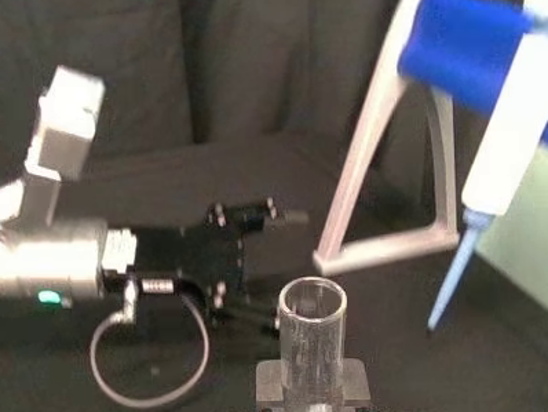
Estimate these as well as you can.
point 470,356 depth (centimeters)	46.7
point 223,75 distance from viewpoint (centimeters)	79.8
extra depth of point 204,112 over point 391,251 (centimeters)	23.9
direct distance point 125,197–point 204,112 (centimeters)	20.0
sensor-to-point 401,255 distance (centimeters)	58.8
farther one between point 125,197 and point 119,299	point 125,197
